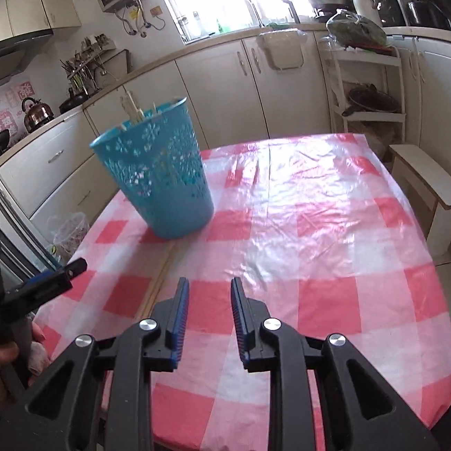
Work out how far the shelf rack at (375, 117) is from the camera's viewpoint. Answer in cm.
61.9 centimetres.

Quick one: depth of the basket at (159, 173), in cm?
Depth: 21.4 centimetres.

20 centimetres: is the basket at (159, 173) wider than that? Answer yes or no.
no

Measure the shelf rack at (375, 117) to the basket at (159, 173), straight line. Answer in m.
roughly 0.981 metres

